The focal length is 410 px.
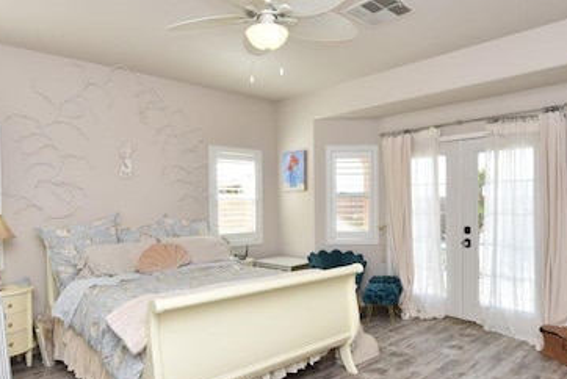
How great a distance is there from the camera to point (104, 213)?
428cm

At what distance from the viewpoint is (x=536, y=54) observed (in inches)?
130

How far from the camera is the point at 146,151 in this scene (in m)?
4.59

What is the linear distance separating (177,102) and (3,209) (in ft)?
6.67

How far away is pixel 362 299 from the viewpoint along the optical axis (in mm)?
4669

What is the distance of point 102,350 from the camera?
2569 millimetres

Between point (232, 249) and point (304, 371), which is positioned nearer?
point (304, 371)

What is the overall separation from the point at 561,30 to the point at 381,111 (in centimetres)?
197

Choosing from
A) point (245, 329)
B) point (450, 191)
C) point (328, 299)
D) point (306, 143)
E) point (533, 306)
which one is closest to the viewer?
point (245, 329)

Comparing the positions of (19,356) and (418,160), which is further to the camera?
(418,160)

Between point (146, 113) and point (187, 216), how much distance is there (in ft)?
4.04

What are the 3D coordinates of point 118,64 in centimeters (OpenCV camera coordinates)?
(-166, -125, 432)

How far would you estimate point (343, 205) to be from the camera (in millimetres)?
5213

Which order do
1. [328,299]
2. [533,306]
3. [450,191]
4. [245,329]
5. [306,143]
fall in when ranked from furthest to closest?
1. [306,143]
2. [450,191]
3. [533,306]
4. [328,299]
5. [245,329]

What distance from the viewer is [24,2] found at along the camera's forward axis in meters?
2.97

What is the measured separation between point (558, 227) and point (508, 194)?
565mm

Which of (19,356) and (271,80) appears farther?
(271,80)

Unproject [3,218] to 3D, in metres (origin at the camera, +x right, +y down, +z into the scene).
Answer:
(-2.43, 0.27, 3.70)

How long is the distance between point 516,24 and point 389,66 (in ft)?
4.18

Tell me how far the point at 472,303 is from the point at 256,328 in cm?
287

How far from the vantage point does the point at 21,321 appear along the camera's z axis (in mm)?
3407

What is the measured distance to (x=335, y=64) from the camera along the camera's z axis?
13.8ft

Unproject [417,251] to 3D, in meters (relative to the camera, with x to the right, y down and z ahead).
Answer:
(1.58, 0.73, 4.70)
